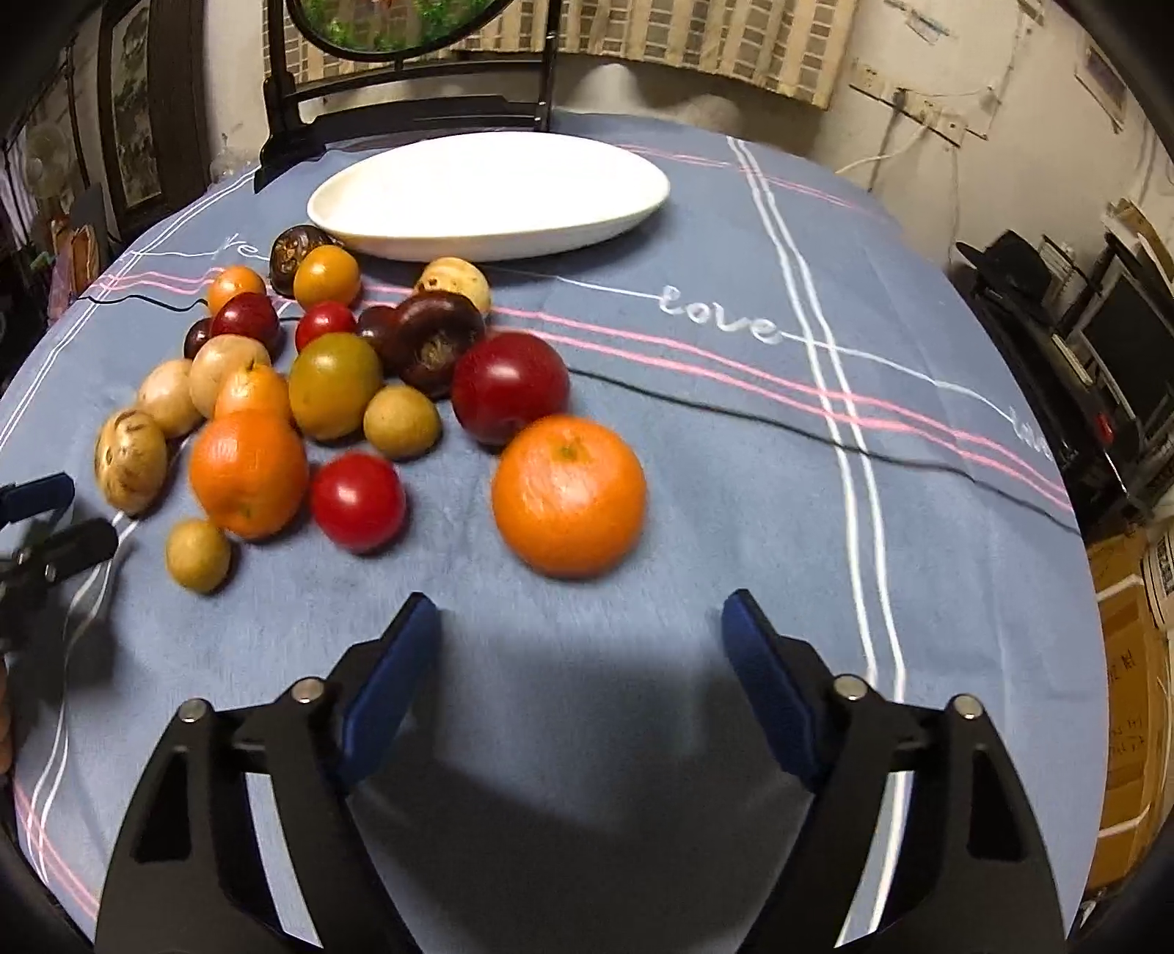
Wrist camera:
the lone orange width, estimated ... 1.7 inches.
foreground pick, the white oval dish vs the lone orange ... The lone orange.
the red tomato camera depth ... 4.7 inches.
